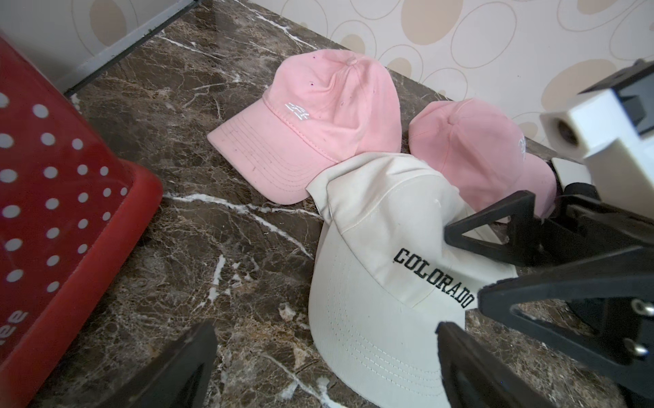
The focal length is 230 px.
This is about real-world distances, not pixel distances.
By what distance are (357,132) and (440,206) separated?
11.7 centimetres

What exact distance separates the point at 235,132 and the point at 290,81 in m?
0.102

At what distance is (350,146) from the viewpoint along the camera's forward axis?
0.258m

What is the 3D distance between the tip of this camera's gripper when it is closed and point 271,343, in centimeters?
13.2

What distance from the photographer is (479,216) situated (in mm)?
205

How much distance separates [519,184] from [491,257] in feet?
0.735

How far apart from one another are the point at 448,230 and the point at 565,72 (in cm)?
50.8

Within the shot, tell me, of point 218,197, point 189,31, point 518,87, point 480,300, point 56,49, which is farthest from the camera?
point 518,87

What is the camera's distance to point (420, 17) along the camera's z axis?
438 mm

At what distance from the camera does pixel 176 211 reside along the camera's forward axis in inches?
8.99

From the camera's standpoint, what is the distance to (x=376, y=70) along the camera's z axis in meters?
0.289

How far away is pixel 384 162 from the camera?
0.793 ft

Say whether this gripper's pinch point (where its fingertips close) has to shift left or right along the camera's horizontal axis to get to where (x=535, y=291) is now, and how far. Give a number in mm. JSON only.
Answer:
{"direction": "right", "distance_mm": 115}

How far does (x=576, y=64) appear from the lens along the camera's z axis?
43.6cm

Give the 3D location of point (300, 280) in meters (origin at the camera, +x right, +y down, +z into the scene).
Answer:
(-0.024, 0.074, 0.231)

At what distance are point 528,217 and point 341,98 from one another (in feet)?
0.732

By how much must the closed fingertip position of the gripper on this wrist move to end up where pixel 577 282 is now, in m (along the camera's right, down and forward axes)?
(0.128, -0.013, 0.020)

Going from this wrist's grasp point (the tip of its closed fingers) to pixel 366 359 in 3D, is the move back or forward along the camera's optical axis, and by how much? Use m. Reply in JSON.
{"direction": "forward", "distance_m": 0.101}

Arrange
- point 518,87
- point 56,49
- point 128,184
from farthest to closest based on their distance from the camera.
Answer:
1. point 518,87
2. point 56,49
3. point 128,184

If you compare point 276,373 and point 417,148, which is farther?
point 417,148

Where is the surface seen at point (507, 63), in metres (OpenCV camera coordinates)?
(0.369, -0.264, 0.461)

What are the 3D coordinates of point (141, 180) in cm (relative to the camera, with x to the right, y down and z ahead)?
(-15.5, -1.8, 19.4)

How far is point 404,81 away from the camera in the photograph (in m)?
0.470

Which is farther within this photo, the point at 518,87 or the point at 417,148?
the point at 518,87

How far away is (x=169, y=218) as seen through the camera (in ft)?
0.734

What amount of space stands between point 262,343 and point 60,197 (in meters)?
0.168

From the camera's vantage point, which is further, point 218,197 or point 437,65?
point 437,65
